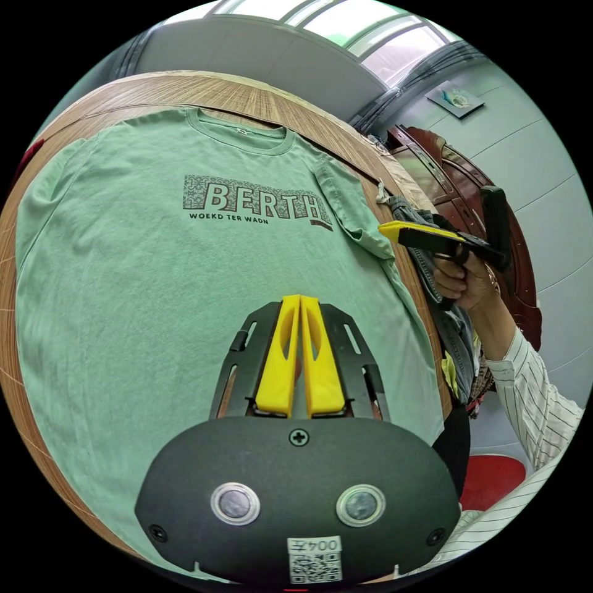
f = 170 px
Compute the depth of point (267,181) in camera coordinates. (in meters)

The depth is 0.232m.

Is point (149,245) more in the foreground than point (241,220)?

Yes

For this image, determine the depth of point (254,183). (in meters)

I'd say 0.216m.

